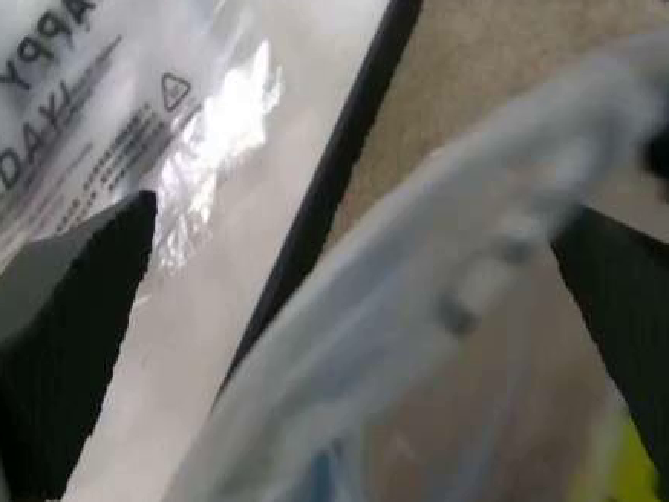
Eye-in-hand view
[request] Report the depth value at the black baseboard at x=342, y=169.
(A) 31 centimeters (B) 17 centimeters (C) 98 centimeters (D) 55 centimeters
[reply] D
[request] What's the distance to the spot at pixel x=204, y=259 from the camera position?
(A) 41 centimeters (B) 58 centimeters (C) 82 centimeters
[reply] A
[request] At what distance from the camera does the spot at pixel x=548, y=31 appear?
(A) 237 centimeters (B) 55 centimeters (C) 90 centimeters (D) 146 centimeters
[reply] B
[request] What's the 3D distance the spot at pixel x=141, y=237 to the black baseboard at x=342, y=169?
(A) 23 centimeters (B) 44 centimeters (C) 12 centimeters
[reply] B
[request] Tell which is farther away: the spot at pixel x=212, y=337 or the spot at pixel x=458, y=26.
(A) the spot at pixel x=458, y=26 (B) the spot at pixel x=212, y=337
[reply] A
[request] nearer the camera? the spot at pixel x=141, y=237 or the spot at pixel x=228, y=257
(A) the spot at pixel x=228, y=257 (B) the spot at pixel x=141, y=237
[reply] B
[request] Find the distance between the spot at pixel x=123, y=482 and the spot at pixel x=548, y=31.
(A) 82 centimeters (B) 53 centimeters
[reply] B
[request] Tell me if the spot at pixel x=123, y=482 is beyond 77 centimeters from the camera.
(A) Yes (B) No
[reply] B
